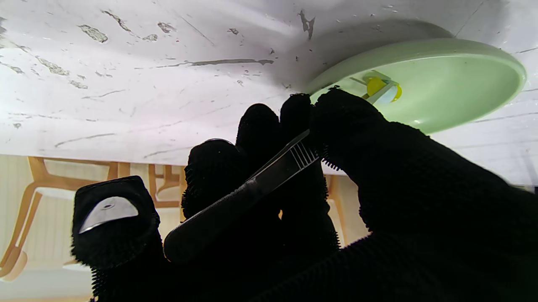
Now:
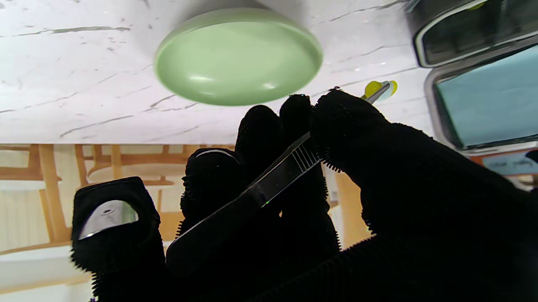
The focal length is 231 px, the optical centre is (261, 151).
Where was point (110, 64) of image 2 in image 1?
[229, 96]
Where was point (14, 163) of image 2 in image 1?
[95, 177]
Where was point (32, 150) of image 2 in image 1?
[112, 166]
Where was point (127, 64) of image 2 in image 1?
[245, 96]
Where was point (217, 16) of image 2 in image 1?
[409, 50]
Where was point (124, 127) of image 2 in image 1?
hidden
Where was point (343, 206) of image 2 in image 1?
hidden
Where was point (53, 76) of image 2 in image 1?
[168, 105]
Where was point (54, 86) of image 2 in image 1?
[163, 114]
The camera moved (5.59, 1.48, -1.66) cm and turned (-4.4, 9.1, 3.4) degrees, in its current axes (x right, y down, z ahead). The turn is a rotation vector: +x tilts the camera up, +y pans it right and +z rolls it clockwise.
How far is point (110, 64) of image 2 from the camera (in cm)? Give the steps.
Same point in image 1: (229, 96)
Lens distortion: small
With the camera's turn undone = (229, 96) rotated by (4.4, -9.1, -3.4) degrees = (185, 78)
Disparity in x = 185 - 110 = 75 px
Pixels from centre = 185 - 261 = -76 px
Depth = (focal length * move right - pixels from centre * move ahead) / disparity = (231 * 5.59 - (-76) * (-1.66)) / 75 = (1291.29 - 126.16) / 75 = 1165.13 / 75 = 15.5 cm
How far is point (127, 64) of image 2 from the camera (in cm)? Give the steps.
Same point in image 1: (245, 96)
Lens distortion: small
With the camera's turn undone = (245, 96) rotated by (4.4, -9.1, -3.4) degrees = (203, 77)
Disparity in x = 203 - 127 = 76 px
Pixels from centre = 203 - 261 = -58 px
Depth = (focal length * move right - pixels from centre * move ahead) / disparity = (231 * 5.59 - (-58) * (-1.66)) / 76 = (1291.29 - 96.28) / 76 = 1195.01 / 76 = 15.7 cm
